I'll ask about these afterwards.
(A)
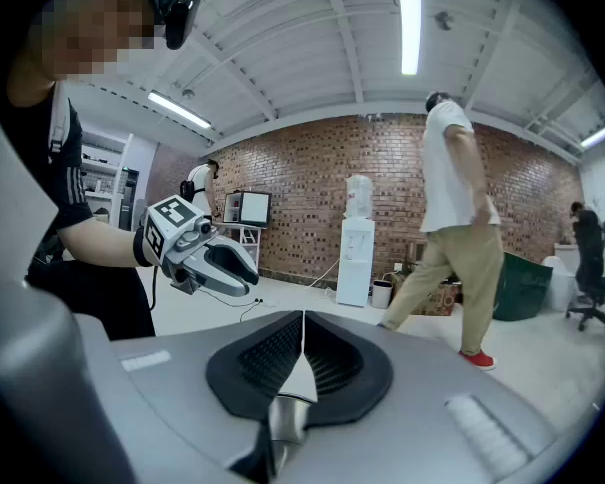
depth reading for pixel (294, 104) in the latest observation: 1.96 m
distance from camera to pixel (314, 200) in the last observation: 1.94 m
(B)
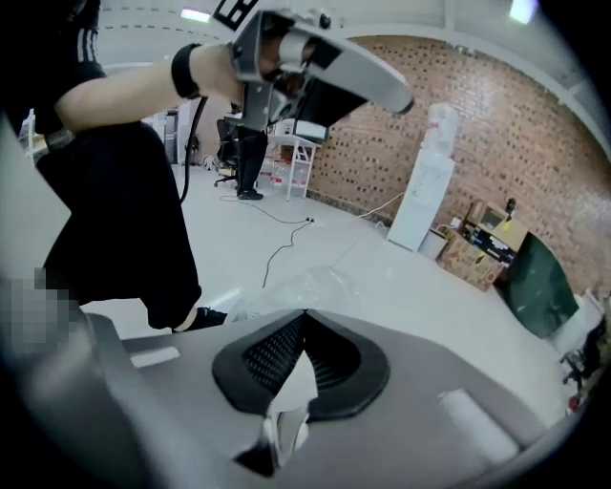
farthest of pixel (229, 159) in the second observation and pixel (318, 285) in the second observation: pixel (229, 159) in the second observation
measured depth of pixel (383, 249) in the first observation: 1.62 m
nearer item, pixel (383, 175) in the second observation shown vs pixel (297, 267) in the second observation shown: pixel (297, 267) in the second observation shown
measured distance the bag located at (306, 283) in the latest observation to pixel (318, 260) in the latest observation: 0.19 m
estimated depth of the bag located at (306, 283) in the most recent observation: 0.65 m
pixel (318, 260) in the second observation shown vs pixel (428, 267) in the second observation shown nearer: pixel (318, 260) in the second observation shown
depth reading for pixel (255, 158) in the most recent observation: 1.41 m
